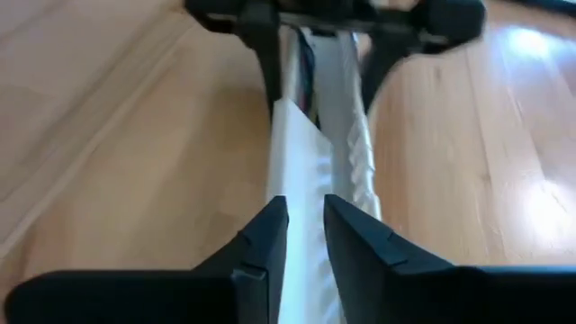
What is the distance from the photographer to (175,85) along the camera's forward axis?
0.754ft

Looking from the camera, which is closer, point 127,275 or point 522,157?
point 127,275

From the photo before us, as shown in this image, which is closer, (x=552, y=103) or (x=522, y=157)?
(x=522, y=157)

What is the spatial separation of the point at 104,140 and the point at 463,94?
0.964 feet

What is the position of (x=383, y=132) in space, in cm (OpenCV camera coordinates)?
(7.4, -2.3, 22.6)

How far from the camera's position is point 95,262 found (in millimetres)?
151

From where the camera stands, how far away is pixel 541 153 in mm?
234

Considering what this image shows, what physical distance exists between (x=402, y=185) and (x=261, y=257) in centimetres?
16.2

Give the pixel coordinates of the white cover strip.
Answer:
[301,181]

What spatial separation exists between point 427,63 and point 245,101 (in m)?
0.185

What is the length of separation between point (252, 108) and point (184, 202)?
3.52 inches

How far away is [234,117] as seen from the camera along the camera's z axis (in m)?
0.217

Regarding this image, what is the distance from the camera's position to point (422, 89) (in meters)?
0.261

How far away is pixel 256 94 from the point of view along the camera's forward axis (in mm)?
233

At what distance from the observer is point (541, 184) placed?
8.50 inches

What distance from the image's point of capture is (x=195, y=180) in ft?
0.605

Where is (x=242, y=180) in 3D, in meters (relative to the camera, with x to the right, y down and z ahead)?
(-0.029, 0.011, 0.188)

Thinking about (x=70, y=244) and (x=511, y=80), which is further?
(x=511, y=80)
